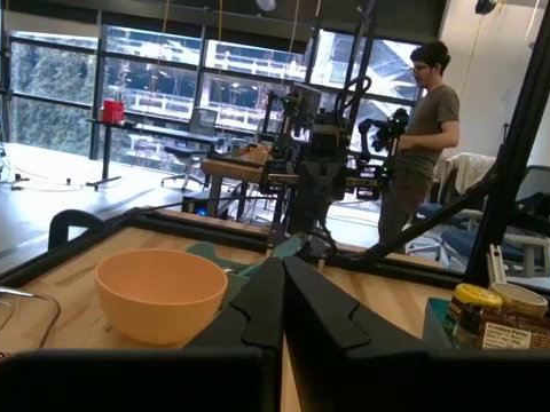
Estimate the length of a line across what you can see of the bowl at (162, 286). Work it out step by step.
Real size ~ 12.6 cm
Opposite edges: (99, 296), (221, 296)
Apparent size = 221 - 99 = 122 px
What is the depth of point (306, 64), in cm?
447.5
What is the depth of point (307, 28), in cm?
442.4
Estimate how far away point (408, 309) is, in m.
0.617
